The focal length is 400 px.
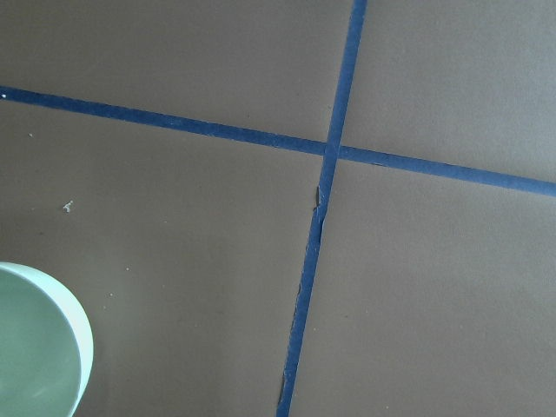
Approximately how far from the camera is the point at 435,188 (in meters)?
0.303

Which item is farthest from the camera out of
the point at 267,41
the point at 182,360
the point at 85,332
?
the point at 182,360

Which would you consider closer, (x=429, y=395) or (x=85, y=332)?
(x=85, y=332)

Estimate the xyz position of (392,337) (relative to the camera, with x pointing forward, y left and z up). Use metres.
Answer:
(0.313, -0.088, -0.101)

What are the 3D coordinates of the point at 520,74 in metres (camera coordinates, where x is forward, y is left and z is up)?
(0.295, -0.178, 0.098)

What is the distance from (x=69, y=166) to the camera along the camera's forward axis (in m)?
0.304

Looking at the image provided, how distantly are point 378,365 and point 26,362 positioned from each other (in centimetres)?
27.4

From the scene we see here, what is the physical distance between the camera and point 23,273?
0.842ft

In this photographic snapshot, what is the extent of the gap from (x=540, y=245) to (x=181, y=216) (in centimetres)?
27.5

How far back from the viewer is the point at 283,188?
304mm

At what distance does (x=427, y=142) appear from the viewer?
11.81 inches

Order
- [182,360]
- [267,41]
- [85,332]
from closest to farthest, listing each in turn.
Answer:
[85,332] → [267,41] → [182,360]

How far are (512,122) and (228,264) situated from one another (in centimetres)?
23.8

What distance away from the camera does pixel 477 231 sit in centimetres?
30.5

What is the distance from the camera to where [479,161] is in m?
0.301

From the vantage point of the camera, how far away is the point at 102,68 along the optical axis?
298mm

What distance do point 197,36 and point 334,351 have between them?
260 millimetres

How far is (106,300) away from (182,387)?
91 mm

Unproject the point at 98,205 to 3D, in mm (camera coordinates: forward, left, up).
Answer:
(307, 138, 1)

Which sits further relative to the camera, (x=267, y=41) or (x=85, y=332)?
(x=267, y=41)

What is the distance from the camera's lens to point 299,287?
310 mm

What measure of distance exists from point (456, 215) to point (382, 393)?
0.493ft
